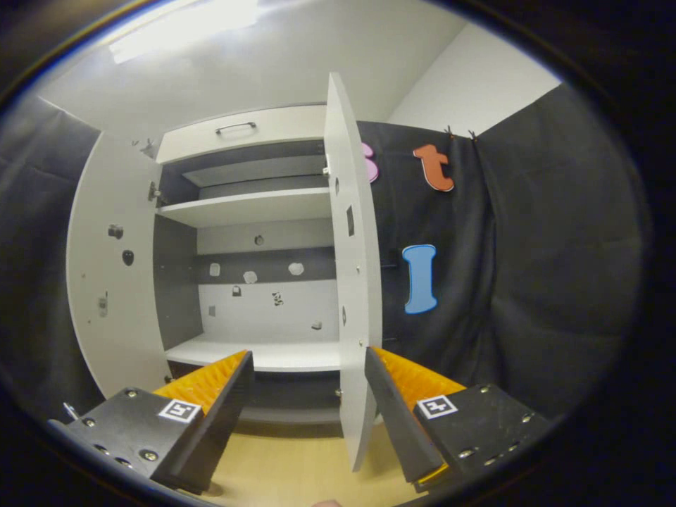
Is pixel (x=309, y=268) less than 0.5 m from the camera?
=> No
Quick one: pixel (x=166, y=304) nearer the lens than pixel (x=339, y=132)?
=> No
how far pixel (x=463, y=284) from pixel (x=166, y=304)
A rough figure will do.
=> 1.15 m
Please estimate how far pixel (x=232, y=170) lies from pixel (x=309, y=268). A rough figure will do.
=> 0.46 m
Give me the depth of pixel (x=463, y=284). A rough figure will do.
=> 0.93 m
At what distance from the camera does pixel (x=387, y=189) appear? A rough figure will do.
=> 0.91 m
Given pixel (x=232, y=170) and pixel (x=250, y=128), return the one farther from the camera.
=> Pixel (x=232, y=170)
